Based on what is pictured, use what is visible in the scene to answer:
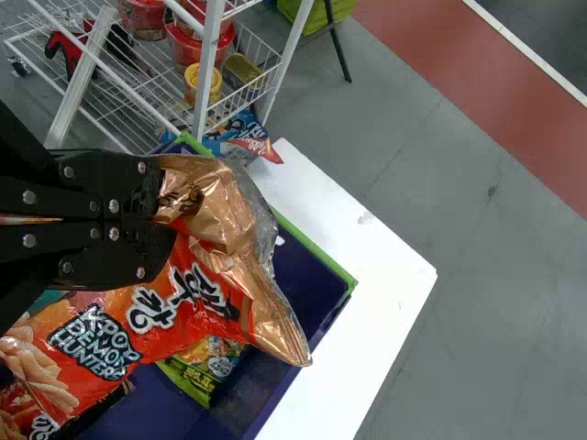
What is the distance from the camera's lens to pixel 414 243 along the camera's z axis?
116.3 centimetres

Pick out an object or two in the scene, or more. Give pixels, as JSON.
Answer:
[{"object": "held bag", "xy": [188, 302]}]

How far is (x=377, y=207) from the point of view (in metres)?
1.17

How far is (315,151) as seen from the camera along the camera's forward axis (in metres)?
1.17
